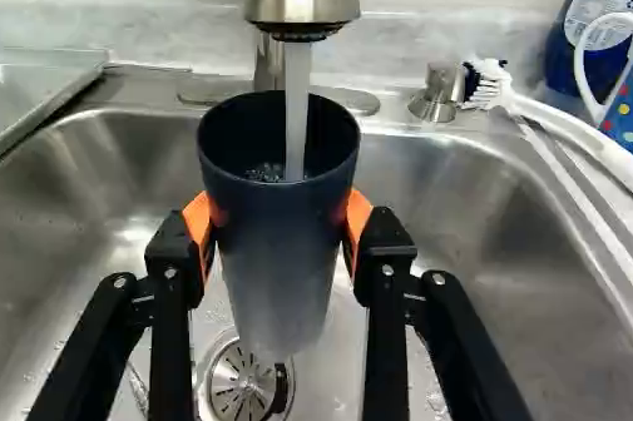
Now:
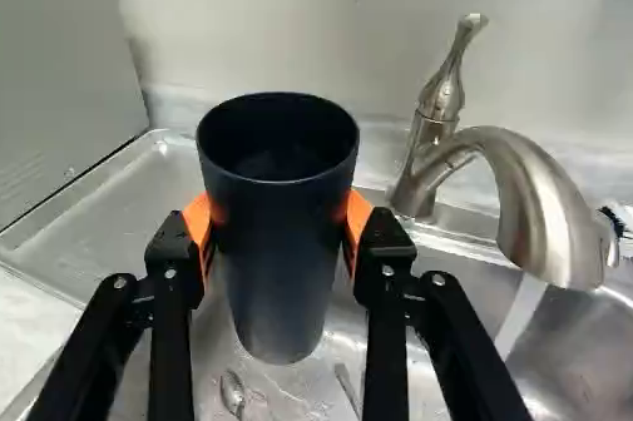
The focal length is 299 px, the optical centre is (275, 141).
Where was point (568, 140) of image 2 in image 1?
[432, 0]
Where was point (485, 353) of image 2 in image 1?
on the gripper
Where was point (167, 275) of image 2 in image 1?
on the gripper
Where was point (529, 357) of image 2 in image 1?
[410, 225]
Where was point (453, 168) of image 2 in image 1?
hidden
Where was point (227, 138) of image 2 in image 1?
moved
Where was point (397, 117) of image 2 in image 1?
hidden
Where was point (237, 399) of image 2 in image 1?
hidden
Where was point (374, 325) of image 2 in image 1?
on the gripper
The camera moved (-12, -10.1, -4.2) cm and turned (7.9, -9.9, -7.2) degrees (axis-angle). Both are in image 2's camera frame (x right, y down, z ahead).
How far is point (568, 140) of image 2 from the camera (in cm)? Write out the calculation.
Same point in image 1: (432, 0)
Lens distortion: too large to triangulate
Estimated depth ≈ 41.0 cm
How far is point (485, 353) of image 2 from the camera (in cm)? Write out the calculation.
Same point in image 1: it moves with the camera, so can't triangulate
Estimated depth ≈ 9.1 cm
